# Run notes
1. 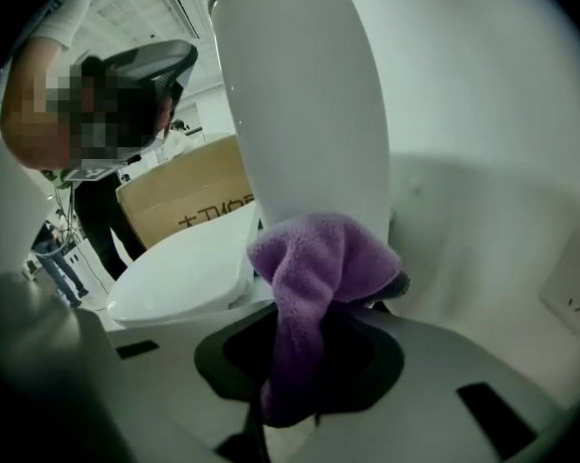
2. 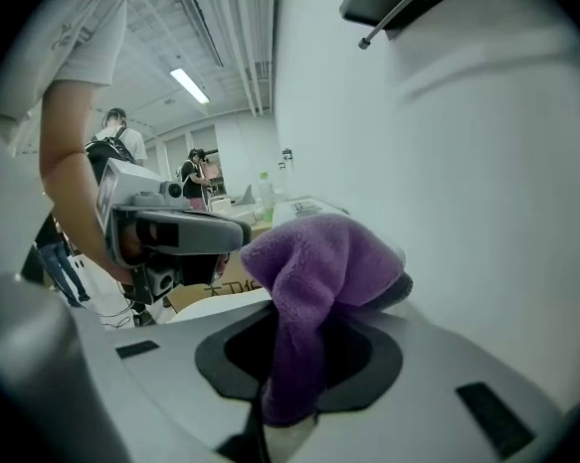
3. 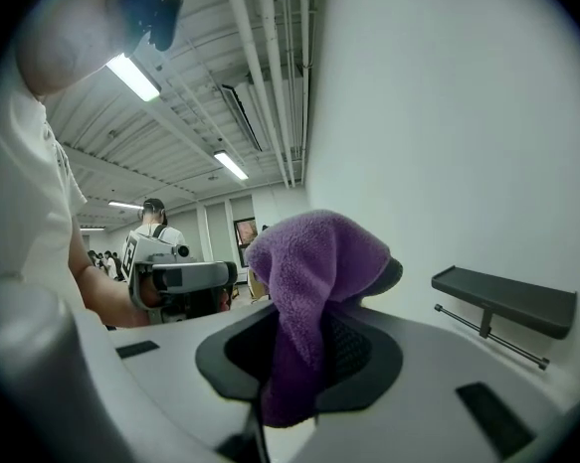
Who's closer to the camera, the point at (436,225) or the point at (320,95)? Comparing the point at (436,225) and the point at (320,95), the smaller distance from the camera belongs to the point at (436,225).
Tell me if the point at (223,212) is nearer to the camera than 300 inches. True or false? true
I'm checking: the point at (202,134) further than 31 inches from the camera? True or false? true
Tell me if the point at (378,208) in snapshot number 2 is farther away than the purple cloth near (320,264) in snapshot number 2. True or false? true
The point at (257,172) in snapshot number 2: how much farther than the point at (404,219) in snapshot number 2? Measured from the camera, the point at (257,172) in snapshot number 2 sits behind the point at (404,219) in snapshot number 2 by 129.9 inches.
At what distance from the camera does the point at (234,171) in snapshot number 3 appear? Seen from the camera, the point at (234,171) in snapshot number 3 lies at a depth of 104.4 inches.
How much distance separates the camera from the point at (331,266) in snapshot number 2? The point at (331,266) in snapshot number 2 appears at a camera distance of 3.4 inches.
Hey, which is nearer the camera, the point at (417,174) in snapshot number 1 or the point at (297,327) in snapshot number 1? Of the point at (417,174) in snapshot number 1 and the point at (297,327) in snapshot number 1, the one in front from the camera's view is the point at (297,327) in snapshot number 1.
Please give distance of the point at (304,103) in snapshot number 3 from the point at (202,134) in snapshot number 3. The actual distance between the point at (304,103) in snapshot number 3 and the point at (202,134) in snapshot number 3 is close to 62.3 inches.
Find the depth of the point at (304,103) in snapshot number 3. The distance from the camera to the point at (304,103) in snapshot number 3 is 47.3 inches.
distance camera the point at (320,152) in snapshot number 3 From the lens, the point at (320,152) in snapshot number 3 is about 55.2 inches away.
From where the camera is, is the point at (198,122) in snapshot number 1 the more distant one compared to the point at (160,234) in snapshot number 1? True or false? true
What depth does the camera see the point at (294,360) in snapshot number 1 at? Along the camera's viewing axis, the point at (294,360) in snapshot number 1 is 3.0 inches out.
